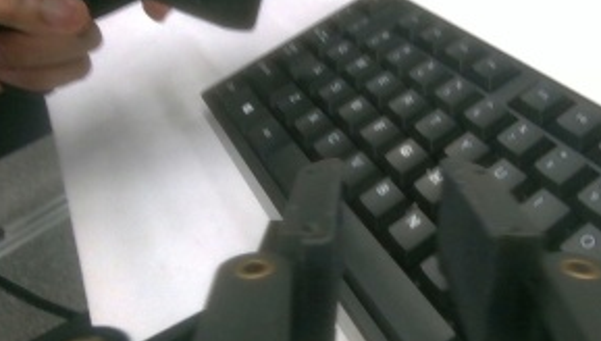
| depth at the surface at (80, 32) | 21 centimetres |
| distance camera to the surface at (327, 156) | 19 centimetres |
| camera depth of the surface at (364, 184) | 18 centimetres |
| sensor-to-surface at (283, 161) distance | 20 centimetres |
| depth reading for the surface at (198, 208) | 22 centimetres |
| sensor-to-surface at (406, 129) distance | 19 centimetres |
